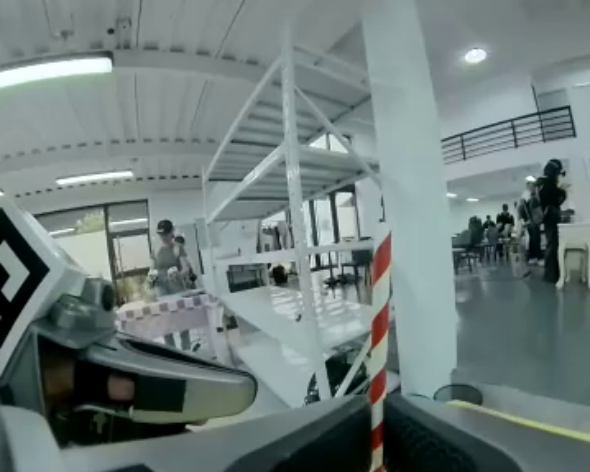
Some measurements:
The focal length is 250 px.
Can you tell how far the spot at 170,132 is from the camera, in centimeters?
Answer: 355.5
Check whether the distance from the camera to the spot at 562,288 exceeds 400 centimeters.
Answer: nope
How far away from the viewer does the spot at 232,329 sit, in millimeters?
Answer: 3143
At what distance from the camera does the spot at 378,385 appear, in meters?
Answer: 0.088
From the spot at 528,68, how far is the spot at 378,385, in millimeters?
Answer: 7731
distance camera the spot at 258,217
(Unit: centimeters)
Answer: 278.6
